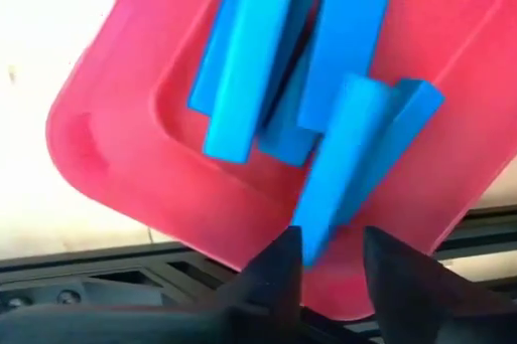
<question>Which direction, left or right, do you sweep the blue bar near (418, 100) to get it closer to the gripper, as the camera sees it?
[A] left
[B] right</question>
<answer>[A]</answer>
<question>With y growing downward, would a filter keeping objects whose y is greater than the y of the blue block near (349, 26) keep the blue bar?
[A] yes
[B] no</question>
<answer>[A]</answer>
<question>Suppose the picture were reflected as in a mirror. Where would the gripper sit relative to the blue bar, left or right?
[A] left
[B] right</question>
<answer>[B]</answer>
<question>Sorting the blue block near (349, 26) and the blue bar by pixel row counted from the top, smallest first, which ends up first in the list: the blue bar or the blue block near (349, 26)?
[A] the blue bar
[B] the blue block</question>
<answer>[B]</answer>
